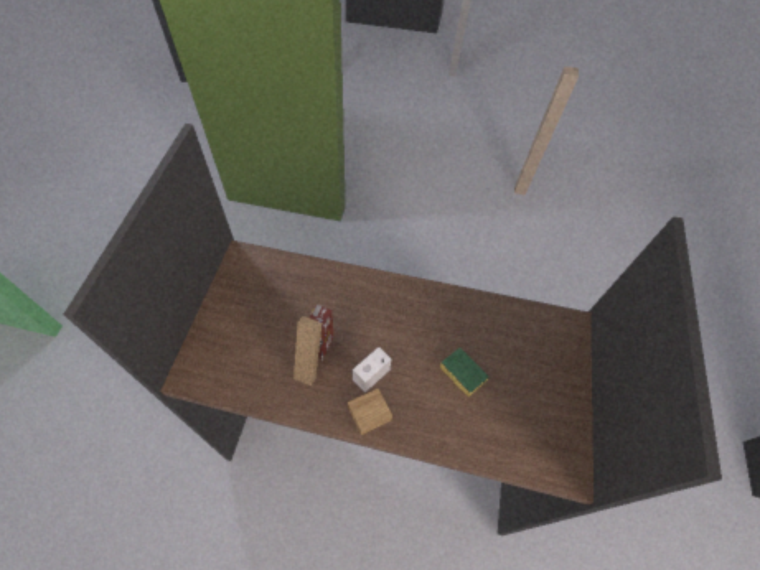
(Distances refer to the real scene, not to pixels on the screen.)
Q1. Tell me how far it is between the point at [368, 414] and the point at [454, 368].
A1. About 25.0 centimetres

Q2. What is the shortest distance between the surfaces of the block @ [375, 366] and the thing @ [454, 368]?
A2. About 13.2 centimetres

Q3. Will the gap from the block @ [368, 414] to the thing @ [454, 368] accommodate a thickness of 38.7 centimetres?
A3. No

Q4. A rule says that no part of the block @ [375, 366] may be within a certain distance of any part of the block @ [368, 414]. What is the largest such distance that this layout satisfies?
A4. About 1.6 centimetres

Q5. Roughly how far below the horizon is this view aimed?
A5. About 58°

